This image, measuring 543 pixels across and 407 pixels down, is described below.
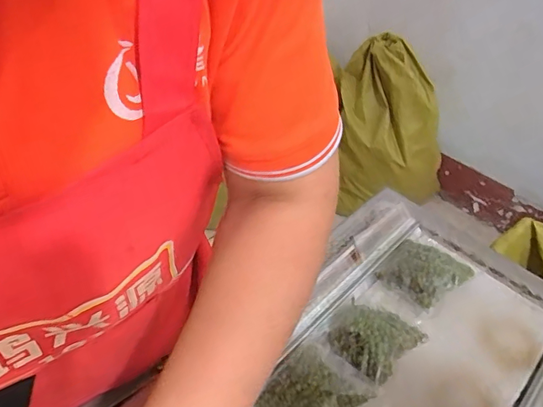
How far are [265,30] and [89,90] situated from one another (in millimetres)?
94

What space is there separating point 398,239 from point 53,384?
387mm

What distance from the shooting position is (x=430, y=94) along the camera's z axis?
4.224ft

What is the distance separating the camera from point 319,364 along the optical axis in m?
0.398

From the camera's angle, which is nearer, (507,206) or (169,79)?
(169,79)

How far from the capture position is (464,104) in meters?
1.576

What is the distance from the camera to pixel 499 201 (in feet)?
5.280

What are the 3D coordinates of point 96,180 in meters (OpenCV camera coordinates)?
(-0.079, -0.011, 0.190)

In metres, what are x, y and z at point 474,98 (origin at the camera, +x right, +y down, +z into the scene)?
(0.729, -0.384, 1.531)

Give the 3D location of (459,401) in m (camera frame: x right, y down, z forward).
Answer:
(0.174, 0.180, 0.420)

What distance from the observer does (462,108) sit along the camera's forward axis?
1584 mm

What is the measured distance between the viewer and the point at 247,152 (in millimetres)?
252

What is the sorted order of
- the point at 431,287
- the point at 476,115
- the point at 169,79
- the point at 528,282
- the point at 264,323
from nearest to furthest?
the point at 169,79 < the point at 264,323 < the point at 431,287 < the point at 528,282 < the point at 476,115

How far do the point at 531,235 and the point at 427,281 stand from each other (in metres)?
0.383

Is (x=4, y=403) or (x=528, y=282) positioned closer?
(x=4, y=403)

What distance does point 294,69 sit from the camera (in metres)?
0.238

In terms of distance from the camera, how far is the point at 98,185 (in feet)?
0.629

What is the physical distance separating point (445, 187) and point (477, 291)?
135.4cm

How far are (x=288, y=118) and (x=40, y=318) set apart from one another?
17.4cm

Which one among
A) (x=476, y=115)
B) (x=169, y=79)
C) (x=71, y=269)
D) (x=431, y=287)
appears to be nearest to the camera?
(x=169, y=79)

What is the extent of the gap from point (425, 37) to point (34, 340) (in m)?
1.720

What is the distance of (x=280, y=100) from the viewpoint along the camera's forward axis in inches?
9.54

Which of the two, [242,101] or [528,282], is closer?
[242,101]
